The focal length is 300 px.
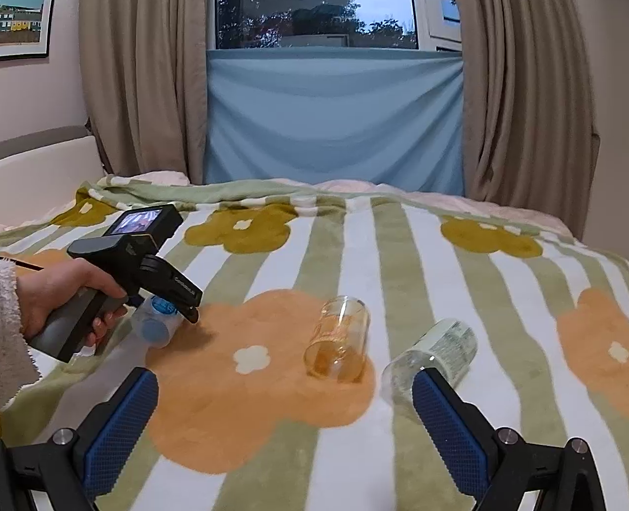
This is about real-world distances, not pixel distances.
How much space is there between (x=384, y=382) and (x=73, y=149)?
4.145 feet

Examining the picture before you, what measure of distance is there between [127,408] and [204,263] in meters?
0.474

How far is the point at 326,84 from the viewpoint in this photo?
1.038 m

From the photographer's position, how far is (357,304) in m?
0.327

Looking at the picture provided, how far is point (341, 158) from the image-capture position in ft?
3.798

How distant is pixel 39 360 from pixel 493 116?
4.293 ft

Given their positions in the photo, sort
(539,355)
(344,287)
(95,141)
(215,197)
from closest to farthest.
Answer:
(539,355) → (344,287) → (215,197) → (95,141)

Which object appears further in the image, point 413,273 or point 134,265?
point 413,273

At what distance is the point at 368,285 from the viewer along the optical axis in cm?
46.1

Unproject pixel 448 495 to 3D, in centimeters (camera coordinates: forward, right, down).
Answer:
(16.3, 11.2, 18.1)

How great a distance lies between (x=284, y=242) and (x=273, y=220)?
0.100 m

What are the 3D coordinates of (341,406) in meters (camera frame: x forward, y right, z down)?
(0.260, 0.028, 0.141)

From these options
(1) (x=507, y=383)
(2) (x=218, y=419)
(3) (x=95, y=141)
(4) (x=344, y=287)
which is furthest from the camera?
(3) (x=95, y=141)

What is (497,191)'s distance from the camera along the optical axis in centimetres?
95.8

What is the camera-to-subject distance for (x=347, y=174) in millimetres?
1178

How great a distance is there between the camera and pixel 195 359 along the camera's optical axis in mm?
314

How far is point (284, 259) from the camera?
0.536m

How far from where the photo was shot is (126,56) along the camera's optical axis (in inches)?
32.43

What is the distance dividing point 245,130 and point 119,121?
526 mm

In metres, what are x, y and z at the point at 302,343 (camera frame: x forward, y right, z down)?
(0.345, -0.013, 0.104)

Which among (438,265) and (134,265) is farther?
(438,265)

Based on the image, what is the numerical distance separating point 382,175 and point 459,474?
3.908 ft

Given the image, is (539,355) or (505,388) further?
(539,355)
